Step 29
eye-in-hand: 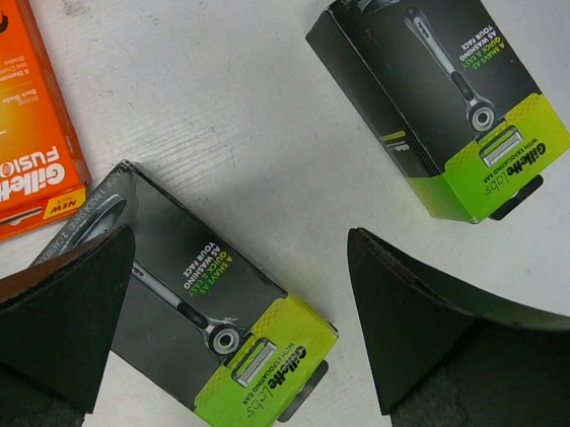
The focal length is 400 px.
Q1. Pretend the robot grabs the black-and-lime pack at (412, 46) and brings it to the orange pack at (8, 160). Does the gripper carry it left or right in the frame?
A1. left

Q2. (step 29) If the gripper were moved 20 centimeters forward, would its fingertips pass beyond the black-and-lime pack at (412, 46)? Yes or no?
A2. yes

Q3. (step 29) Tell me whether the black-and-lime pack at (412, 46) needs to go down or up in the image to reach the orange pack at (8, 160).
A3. down

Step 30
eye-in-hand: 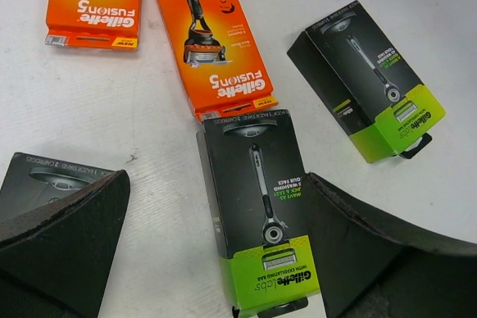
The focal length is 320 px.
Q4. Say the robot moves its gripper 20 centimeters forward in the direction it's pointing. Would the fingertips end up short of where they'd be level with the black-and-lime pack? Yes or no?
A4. no

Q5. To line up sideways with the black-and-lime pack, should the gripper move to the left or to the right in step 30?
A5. right

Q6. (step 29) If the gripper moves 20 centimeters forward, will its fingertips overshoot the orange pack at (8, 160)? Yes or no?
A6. yes

